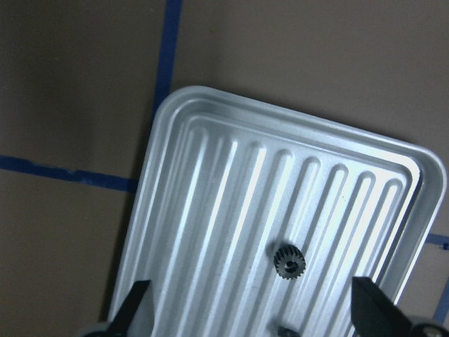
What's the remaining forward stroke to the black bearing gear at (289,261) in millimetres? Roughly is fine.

68 mm more.

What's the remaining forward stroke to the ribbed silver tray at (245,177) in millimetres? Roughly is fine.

67 mm more.

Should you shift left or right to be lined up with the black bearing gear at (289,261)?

Right, that's it.

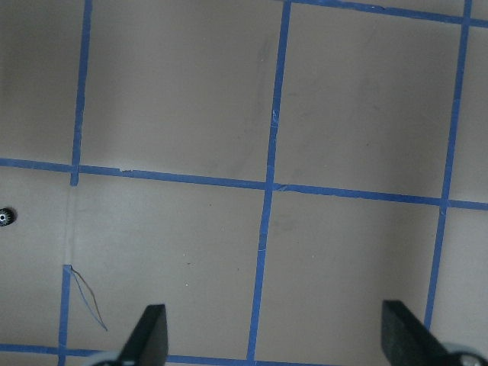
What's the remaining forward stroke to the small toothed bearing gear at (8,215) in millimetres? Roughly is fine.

275 mm more.

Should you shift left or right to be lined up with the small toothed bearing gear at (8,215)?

Left, that's it.

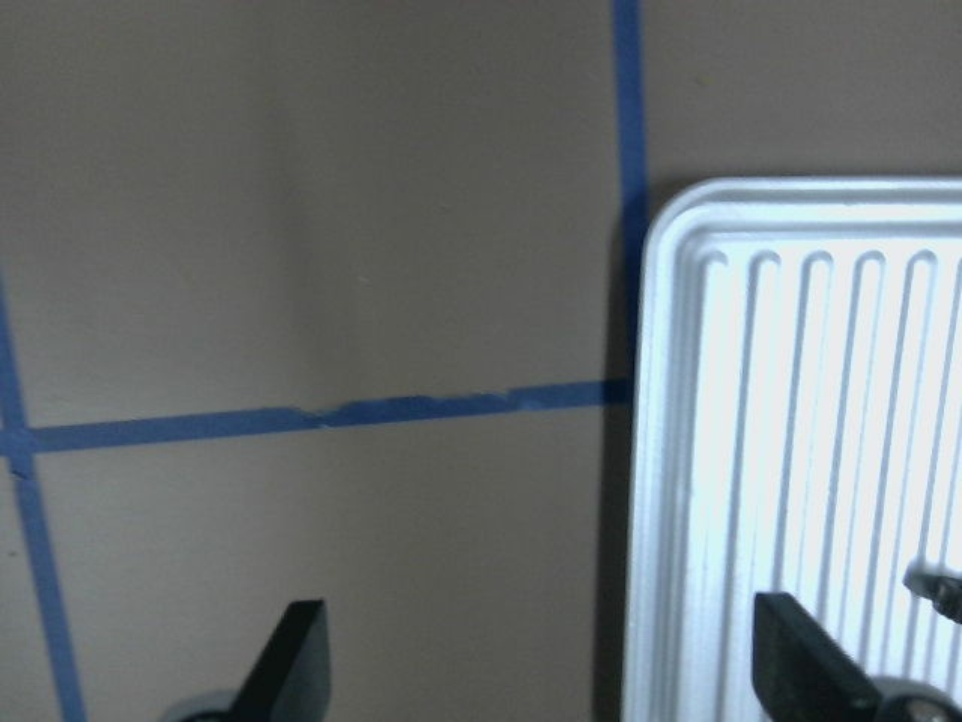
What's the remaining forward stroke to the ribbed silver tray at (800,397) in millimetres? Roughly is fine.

112 mm more.

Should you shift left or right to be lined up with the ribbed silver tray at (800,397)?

Right, that's it.

